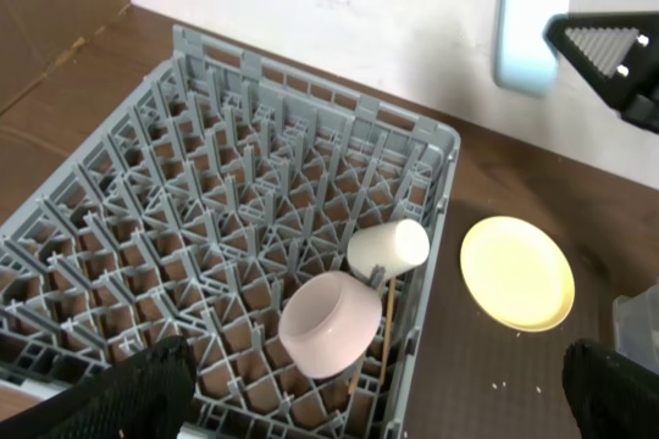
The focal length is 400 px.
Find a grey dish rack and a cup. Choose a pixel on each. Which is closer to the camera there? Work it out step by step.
Grey dish rack: at (205, 205), depth: about 55.1 cm
Cup: at (330, 318), depth: about 39.6 cm
Compare the depths: 39.6 < 55.1
Closer: cup
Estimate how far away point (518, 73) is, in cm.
33.9
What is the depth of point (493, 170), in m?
0.718
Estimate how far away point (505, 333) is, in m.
0.558
